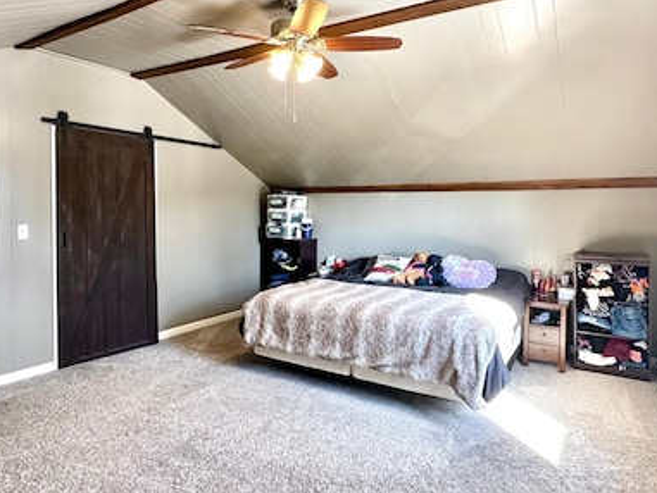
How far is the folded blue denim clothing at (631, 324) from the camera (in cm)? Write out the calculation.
Opposite edges: (610, 322), (647, 322)
True span ≈ 29.7 cm
Apparent span = 647 − 610 = 37 px
Focal length ≈ 470 px
Depth = focal length × true span / apparent span = 470 × 29.7 / 37 = 377.3 cm
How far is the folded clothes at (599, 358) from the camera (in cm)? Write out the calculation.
Opposite edges: (577, 352), (616, 363)
True span ≈ 33.5 cm
Apparent span = √((616 − 577)² + (363 − 352)²) = 41 px
Depth = focal length × true span / apparent span = 470 × 33.5 / 41 = 384.0 cm
